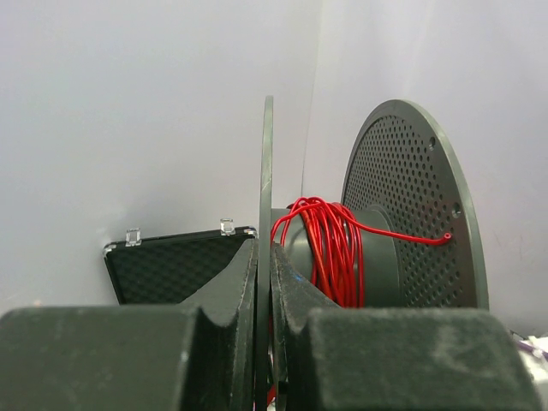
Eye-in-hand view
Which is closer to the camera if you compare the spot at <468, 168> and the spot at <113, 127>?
The spot at <113, 127>.
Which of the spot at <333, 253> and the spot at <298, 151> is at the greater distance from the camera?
The spot at <298, 151>.
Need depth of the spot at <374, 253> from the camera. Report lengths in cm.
~15.6 centimetres.
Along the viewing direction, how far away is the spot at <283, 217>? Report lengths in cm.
~15.4 centimetres.
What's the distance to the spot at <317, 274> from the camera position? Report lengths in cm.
~15.0 centimetres.
